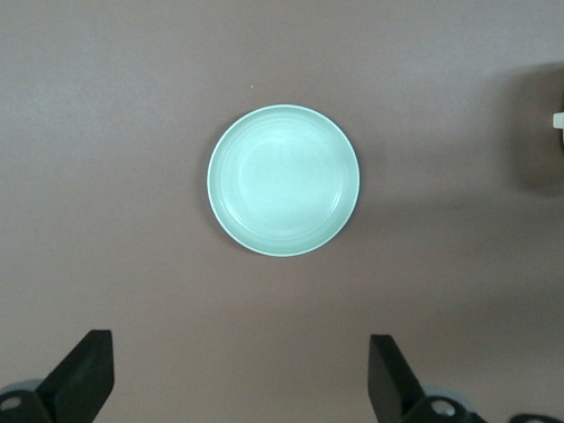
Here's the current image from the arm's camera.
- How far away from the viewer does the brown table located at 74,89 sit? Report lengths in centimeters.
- ~51 centimeters.
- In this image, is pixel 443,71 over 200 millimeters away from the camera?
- Yes.
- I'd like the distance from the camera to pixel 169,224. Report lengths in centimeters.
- ~55 centimeters.
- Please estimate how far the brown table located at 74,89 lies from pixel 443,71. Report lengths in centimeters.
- ~45 centimeters.
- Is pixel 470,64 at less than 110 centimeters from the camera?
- Yes.
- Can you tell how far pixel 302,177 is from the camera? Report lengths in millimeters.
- ~544 millimeters.
